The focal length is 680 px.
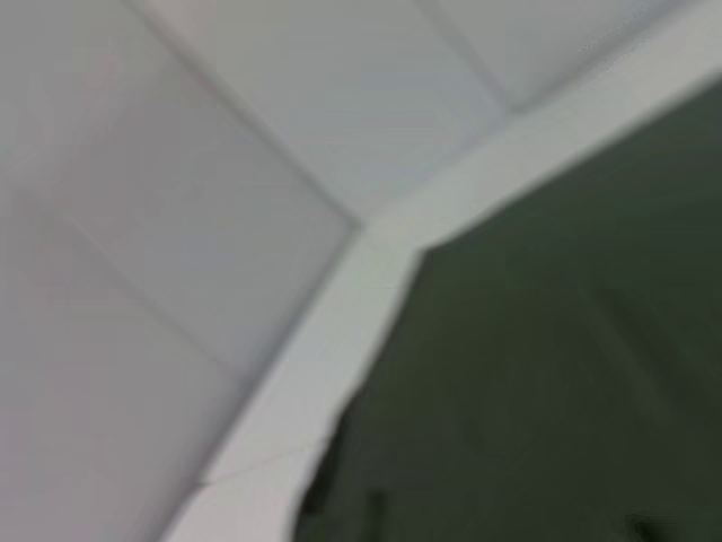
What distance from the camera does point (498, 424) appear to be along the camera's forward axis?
49.9 centimetres

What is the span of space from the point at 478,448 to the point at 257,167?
2.881 feet

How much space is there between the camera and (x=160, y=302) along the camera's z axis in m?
1.080

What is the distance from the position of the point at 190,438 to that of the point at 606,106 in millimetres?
745

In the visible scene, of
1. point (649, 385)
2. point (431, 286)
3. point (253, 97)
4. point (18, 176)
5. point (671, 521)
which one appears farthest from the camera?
point (253, 97)

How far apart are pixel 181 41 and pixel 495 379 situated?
95.6cm

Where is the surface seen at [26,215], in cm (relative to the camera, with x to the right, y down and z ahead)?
(-49.5, -8.4, 100.3)

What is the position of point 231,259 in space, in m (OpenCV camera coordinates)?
(-0.234, -0.024, 1.176)

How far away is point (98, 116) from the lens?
1112 mm

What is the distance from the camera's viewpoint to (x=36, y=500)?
897mm

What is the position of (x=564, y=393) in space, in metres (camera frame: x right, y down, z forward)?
(0.133, 0.081, 0.463)

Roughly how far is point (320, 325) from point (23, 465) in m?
0.454

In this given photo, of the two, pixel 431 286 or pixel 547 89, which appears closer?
pixel 431 286

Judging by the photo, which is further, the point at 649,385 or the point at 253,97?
the point at 253,97

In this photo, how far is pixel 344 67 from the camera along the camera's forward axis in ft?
3.727

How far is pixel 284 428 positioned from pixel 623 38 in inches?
26.86

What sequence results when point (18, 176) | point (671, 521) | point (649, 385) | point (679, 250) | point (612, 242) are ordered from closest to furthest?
point (671, 521) < point (649, 385) < point (679, 250) < point (612, 242) < point (18, 176)

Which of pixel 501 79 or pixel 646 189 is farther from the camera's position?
pixel 501 79

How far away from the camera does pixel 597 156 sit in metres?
0.724

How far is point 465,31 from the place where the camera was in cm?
100.9

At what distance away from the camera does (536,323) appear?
562 mm

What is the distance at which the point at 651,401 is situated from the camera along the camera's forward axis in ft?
1.298

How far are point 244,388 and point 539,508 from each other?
779 millimetres
